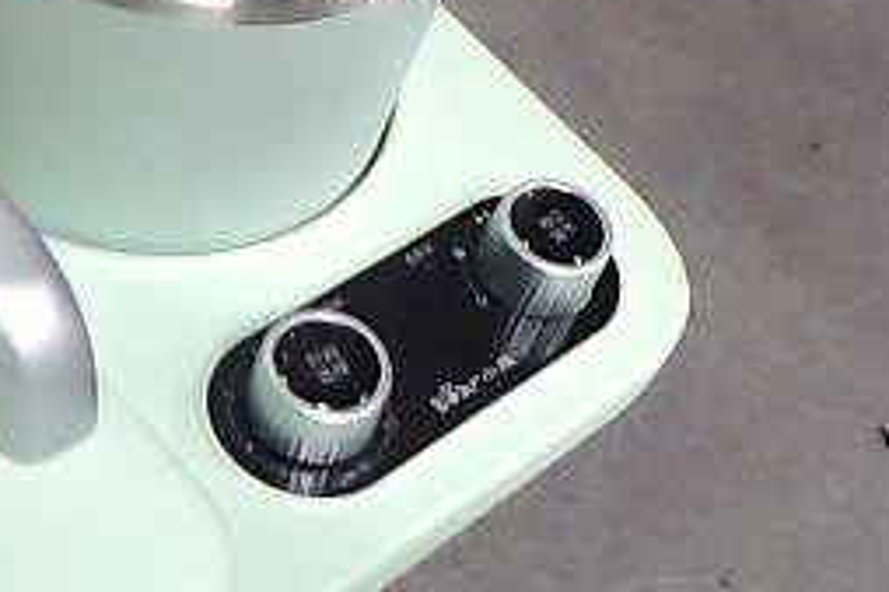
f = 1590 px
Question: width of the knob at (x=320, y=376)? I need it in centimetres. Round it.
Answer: Approximately 3 cm.

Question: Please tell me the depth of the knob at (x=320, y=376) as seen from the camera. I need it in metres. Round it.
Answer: Approximately 0.38 m.

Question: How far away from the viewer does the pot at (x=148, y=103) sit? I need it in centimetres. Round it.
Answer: Approximately 36 cm.

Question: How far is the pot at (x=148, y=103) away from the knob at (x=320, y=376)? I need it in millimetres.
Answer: Approximately 75 mm.

